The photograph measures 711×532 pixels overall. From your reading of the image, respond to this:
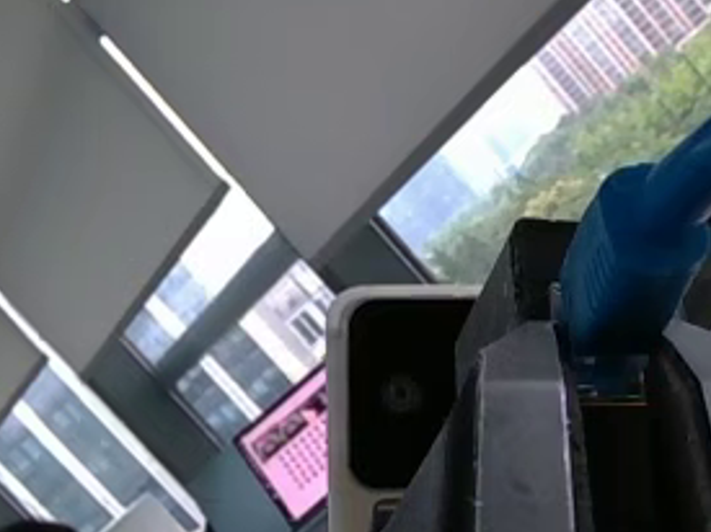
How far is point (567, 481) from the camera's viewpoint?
2.65 inches

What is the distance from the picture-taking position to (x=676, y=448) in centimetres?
7.3

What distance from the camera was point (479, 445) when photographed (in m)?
0.071

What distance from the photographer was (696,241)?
0.077 metres

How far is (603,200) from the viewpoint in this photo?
0.082 metres

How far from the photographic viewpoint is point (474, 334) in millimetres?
127

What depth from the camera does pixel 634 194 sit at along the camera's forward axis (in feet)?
0.257

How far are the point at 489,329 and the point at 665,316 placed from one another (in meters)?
0.037

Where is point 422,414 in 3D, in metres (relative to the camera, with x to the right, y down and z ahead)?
(0.014, 0.030, 0.206)

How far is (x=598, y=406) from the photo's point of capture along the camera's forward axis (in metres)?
0.082

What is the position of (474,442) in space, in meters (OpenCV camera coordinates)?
(0.008, 0.013, 0.072)

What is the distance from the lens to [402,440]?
0.671 ft

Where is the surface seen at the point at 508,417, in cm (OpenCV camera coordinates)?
(1.1, 1.1, 7.4)
